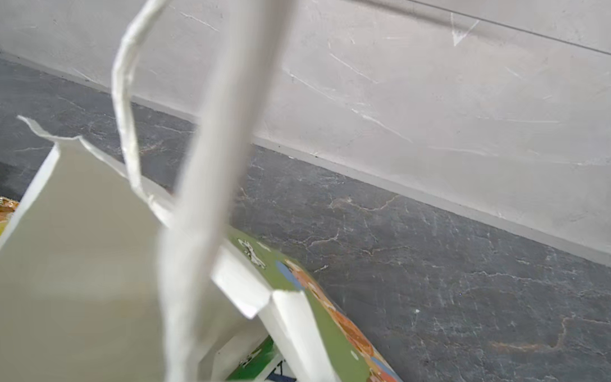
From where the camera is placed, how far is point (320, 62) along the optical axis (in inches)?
19.10

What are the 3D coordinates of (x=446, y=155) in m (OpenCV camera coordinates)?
(0.193, -0.045, 0.500)

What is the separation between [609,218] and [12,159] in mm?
774

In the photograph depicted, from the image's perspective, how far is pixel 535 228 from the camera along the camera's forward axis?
514 millimetres

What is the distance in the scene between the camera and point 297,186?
51.2 cm

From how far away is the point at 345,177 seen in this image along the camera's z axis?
0.530 metres

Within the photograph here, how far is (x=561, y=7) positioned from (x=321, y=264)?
0.352 m

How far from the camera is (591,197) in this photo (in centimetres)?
46.0

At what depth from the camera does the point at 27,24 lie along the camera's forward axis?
24.90 inches

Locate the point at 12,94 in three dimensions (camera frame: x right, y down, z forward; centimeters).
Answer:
(-43.4, -13.6, 59.2)

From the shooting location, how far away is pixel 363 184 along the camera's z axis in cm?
52.4

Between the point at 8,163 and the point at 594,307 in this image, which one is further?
the point at 8,163

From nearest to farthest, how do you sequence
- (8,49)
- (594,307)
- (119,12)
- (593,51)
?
(593,51), (594,307), (119,12), (8,49)

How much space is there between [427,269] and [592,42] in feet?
0.930

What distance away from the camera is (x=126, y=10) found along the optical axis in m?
0.546

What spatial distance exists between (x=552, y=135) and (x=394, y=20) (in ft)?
0.754

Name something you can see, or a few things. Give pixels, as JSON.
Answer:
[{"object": "white cord handle", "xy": [224, 125]}]

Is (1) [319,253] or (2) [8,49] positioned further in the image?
(2) [8,49]
